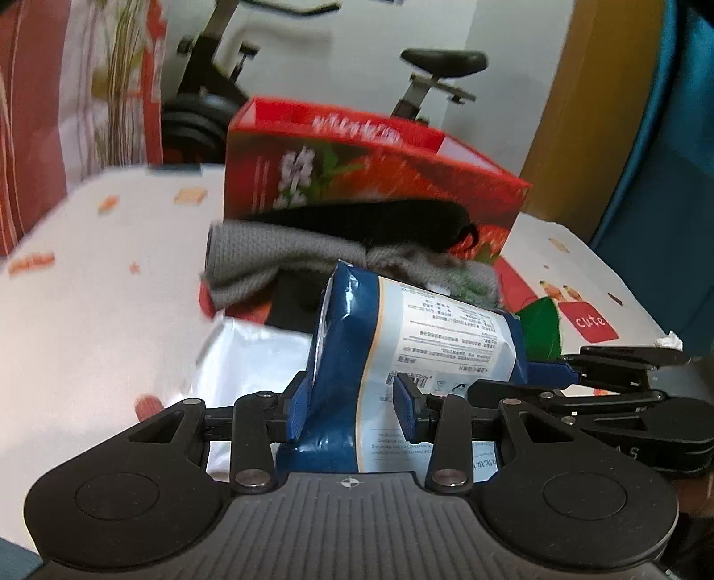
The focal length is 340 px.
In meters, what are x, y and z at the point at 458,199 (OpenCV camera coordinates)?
(0.103, -0.096, 0.301)

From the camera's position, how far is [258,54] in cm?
84.8

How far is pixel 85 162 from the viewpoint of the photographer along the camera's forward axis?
1.164 feet

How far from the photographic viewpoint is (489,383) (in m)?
0.155

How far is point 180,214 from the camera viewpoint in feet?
1.126

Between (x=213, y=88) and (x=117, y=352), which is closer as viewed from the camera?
(x=117, y=352)

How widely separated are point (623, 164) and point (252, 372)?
1017 millimetres

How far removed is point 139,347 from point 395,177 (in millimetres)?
247

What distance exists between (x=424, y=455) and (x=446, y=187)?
237 mm

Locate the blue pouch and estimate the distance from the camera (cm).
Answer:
(401, 357), 14.9 cm

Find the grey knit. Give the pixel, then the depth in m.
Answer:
(250, 258), 0.222 m

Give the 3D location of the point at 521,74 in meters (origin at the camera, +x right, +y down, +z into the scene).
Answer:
(0.457, -0.606, 0.658)

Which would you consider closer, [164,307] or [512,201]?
[164,307]

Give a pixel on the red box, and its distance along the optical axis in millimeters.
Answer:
(357, 178), 272 millimeters

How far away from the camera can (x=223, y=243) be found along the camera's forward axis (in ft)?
0.696

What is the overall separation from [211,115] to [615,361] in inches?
36.30

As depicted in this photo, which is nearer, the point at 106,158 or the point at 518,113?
the point at 106,158

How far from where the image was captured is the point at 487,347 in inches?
6.35

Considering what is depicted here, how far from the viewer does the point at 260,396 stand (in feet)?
0.319

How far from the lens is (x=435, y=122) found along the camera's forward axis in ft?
3.619
